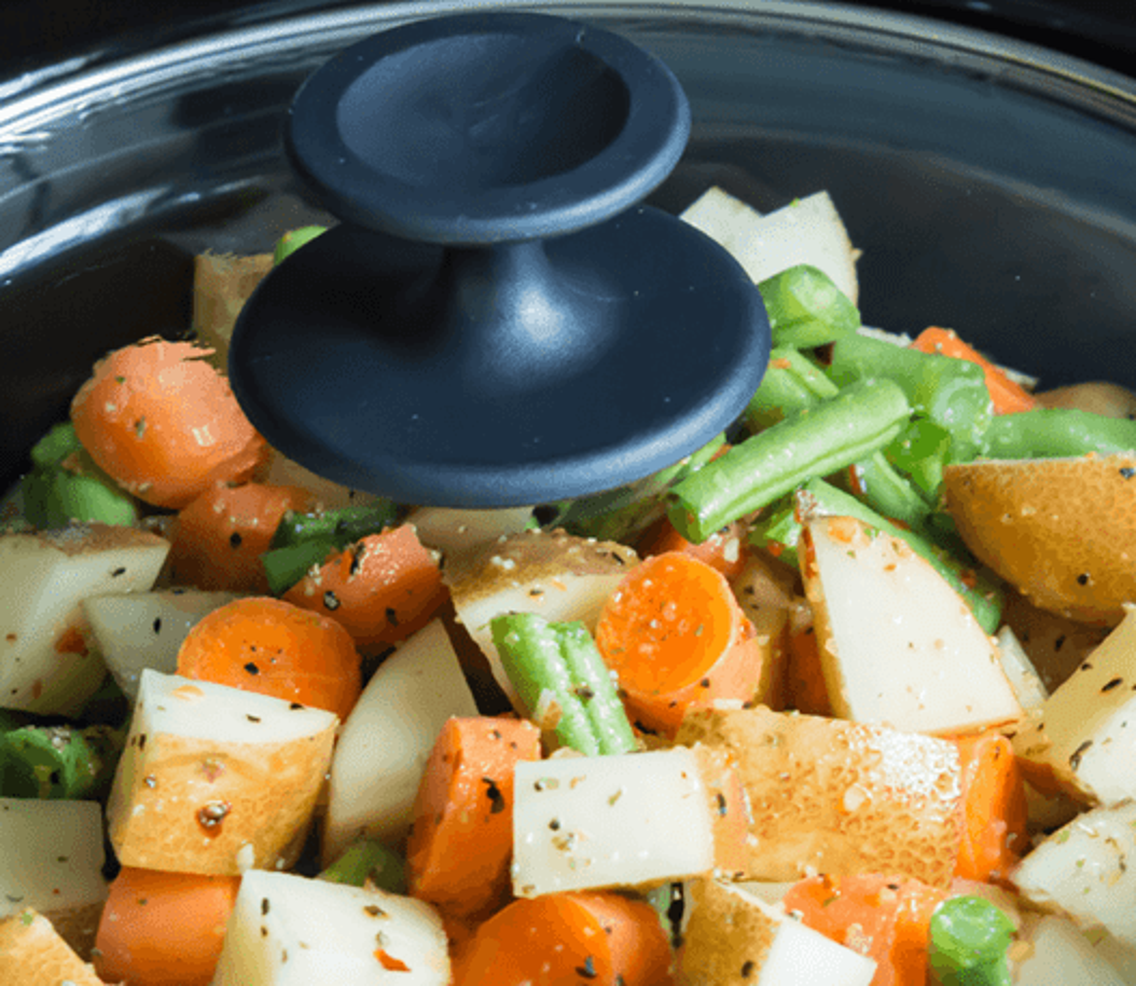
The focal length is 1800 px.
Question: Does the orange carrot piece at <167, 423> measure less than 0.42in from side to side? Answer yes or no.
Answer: No

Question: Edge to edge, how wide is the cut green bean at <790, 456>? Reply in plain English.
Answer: Around 0.3in across.

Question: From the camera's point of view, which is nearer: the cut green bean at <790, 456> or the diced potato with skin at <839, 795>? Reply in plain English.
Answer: Going with the diced potato with skin.

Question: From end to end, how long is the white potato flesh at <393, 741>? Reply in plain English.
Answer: It comes to about 1.3in.

